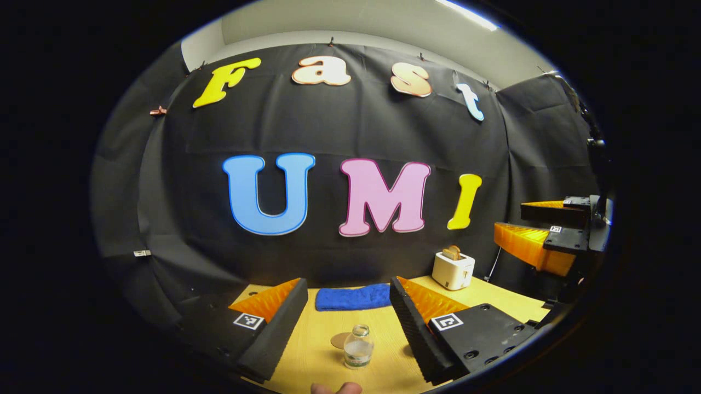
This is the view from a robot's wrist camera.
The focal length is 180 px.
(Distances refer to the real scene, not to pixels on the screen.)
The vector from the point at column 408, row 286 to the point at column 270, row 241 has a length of 57.5 centimetres.
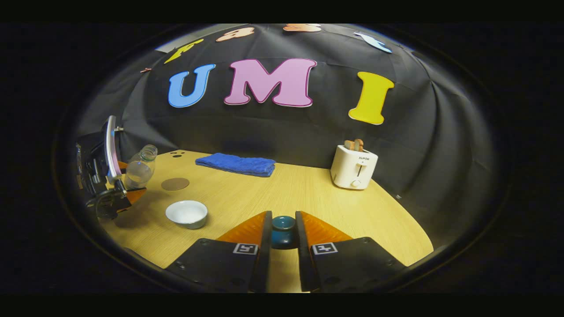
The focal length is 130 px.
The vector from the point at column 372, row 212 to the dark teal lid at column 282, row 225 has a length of 31.1 centimetres.
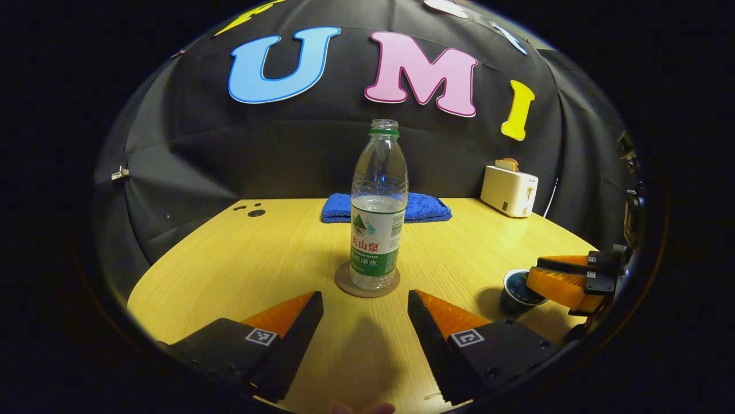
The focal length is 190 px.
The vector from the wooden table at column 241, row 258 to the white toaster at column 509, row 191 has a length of 73.2 centimetres.
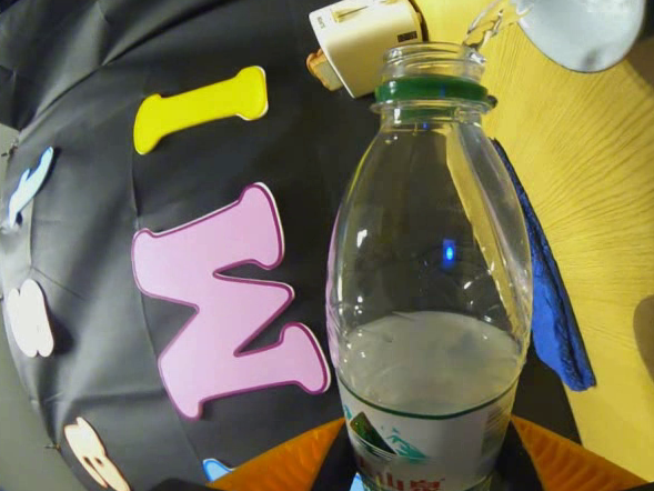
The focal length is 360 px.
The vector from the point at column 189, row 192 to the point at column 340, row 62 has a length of 34.6 centimetres.
